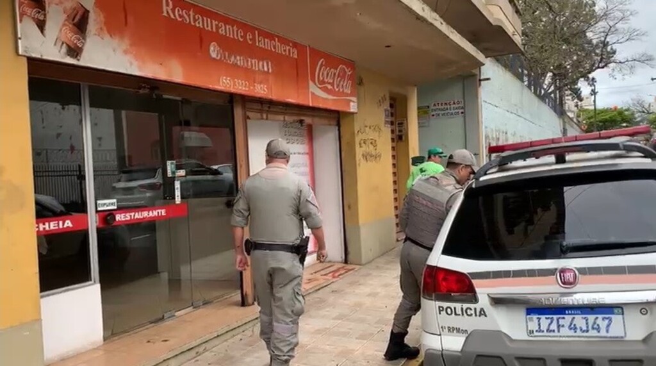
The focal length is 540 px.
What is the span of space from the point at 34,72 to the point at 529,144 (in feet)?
15.0

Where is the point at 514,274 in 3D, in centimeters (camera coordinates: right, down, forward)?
(98, 48, 284)

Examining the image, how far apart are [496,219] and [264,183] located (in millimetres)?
1853

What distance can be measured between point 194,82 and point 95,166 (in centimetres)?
121

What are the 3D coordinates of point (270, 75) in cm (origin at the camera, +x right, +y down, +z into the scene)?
(-68, -128, 645)

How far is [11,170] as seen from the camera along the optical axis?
3.55 metres

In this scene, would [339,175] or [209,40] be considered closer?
[209,40]

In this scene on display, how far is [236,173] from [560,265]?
417cm

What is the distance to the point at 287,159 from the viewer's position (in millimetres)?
4406

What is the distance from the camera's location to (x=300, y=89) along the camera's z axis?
23.6ft

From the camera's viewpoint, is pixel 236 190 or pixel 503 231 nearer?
pixel 503 231

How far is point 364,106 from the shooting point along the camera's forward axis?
913 centimetres

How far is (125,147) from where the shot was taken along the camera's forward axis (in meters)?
5.14

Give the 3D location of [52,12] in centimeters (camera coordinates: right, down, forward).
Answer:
(-197, -122, 386)

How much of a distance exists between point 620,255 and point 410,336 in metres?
2.94

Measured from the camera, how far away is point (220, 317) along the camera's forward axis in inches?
222

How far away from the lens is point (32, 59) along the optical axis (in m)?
3.91

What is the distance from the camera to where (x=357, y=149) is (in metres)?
8.76

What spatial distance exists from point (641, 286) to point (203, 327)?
3.96m

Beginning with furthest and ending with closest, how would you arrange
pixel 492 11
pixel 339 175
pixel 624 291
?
pixel 492 11 → pixel 339 175 → pixel 624 291

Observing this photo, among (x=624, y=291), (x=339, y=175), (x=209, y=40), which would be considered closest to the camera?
(x=624, y=291)

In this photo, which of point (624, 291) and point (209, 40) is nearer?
point (624, 291)

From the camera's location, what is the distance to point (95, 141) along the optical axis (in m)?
4.82
